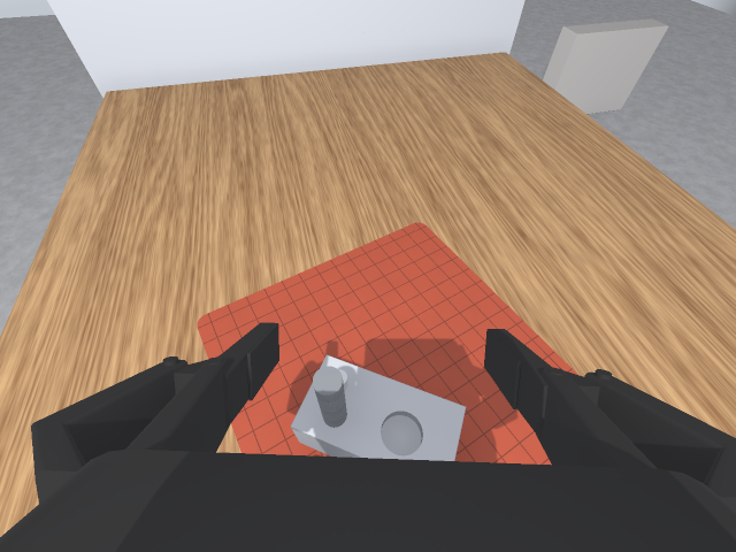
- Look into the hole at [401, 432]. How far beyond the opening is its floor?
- 0.4 inches.
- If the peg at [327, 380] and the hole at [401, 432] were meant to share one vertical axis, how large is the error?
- 2.0 inches.
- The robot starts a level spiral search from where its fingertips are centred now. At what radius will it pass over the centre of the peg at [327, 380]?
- 1.2 inches.
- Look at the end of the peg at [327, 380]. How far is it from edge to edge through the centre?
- 0.7 inches.
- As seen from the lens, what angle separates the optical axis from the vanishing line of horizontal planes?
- 52 deg.
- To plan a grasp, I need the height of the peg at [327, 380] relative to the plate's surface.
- 2.6 inches.
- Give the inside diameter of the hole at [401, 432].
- 1.2 inches.
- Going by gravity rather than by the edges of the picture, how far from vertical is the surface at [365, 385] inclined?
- 90 deg.
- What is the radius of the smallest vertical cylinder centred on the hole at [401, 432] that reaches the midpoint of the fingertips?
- 0.8 inches.
